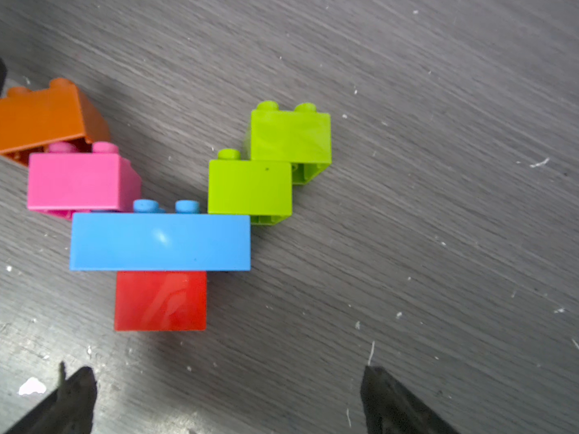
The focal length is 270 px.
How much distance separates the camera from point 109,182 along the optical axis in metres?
0.09

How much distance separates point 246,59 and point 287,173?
2.81 inches

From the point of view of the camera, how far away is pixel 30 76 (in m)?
0.11

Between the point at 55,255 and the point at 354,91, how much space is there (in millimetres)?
161

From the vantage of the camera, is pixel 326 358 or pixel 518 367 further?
pixel 518 367

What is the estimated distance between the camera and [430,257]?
14.7cm

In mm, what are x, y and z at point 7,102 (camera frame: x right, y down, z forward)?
(-99, -38, 81)

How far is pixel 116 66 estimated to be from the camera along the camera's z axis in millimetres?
122

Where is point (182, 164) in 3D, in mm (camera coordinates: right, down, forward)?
(-51, -23, 124)

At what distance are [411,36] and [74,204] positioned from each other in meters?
0.18

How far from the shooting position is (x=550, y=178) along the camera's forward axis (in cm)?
16.7

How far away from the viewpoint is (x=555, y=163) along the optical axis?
0.17 m

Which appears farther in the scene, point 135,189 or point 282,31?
point 282,31

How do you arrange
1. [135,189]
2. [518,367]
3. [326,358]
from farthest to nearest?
[518,367]
[326,358]
[135,189]

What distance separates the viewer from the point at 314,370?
127 millimetres

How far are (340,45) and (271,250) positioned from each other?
0.10 meters

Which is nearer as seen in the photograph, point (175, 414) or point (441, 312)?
point (175, 414)

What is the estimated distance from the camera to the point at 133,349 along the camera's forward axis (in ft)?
0.36

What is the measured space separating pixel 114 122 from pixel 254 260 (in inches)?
3.55

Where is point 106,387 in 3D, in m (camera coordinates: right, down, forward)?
(-0.079, 0.069, 0.105)

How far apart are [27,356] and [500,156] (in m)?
0.24

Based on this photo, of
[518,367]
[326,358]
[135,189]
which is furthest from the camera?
[518,367]

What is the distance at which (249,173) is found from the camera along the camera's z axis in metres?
0.10
